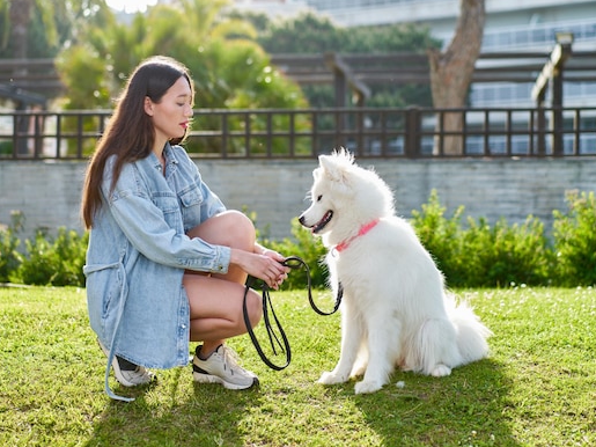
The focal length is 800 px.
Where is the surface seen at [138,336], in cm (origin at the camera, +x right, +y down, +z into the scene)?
(-74, 52, 372)

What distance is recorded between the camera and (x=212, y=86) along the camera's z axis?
53.9 feet

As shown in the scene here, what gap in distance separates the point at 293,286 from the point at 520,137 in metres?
33.8

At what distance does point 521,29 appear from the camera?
4836 centimetres

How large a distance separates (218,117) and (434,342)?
1210cm

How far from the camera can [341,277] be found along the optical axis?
14.0 ft

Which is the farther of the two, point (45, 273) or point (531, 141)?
point (531, 141)

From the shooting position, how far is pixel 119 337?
375 centimetres

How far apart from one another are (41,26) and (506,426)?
120 feet

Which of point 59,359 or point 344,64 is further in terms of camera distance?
point 344,64

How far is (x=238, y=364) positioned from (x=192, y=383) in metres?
0.31

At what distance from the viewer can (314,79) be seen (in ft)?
70.6

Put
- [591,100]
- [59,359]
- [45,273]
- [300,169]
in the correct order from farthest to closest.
[591,100] > [300,169] > [45,273] > [59,359]

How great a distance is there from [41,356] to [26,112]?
9.92 m

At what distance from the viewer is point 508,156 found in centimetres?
1297

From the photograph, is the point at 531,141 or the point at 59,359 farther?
the point at 531,141

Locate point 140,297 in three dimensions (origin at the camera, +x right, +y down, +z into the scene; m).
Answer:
(-0.73, 0.34, 3.71)

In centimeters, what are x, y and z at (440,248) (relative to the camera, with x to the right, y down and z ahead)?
(155, 27, 874)

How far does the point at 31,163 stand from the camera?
13.3m

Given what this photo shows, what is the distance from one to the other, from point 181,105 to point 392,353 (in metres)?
1.69

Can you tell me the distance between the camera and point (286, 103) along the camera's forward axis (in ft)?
56.0

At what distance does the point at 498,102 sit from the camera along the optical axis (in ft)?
153

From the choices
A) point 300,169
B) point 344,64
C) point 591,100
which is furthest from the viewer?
point 591,100
